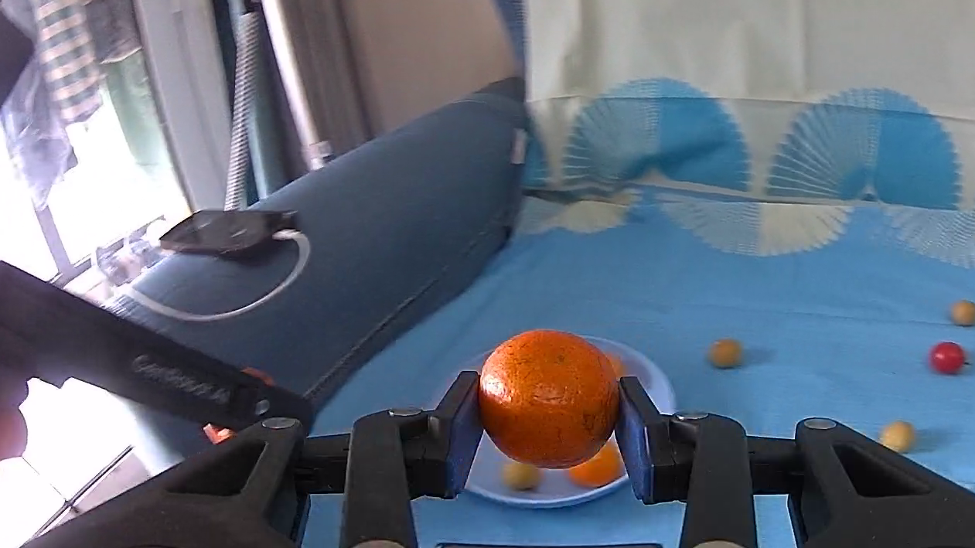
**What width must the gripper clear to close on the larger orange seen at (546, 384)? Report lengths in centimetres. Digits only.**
3.0

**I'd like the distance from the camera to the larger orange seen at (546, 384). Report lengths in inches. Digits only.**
4.7

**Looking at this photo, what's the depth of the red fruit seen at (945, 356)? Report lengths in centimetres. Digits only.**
40.9

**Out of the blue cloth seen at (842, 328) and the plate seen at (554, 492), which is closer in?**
plate

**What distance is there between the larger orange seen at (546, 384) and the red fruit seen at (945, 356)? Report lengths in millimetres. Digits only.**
450

